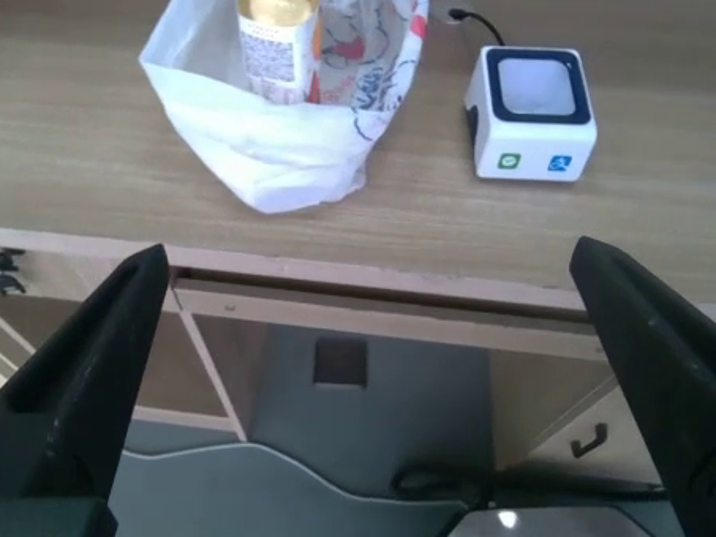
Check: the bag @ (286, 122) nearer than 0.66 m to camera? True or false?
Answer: True.
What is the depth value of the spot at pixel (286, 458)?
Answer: Approximately 1.009 m.
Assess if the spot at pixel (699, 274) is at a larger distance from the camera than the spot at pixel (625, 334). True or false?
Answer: True.
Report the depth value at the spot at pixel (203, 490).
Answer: Approximately 0.965 m.
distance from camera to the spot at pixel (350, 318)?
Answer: Approximately 0.536 m.
